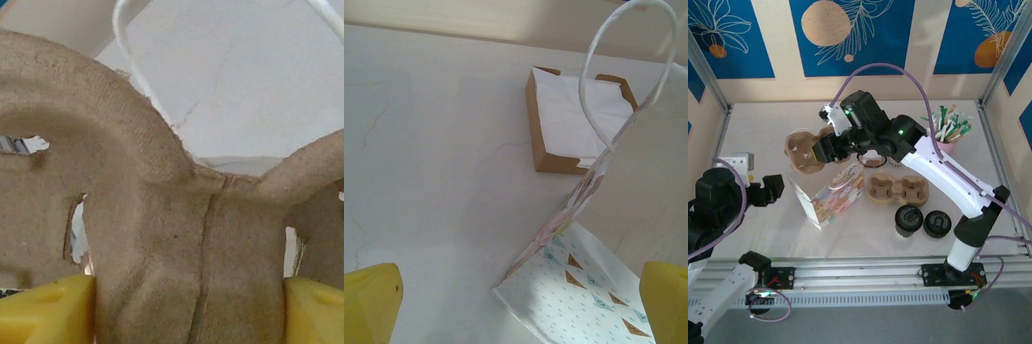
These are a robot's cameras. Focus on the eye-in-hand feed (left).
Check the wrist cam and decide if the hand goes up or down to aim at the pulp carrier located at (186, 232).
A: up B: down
A
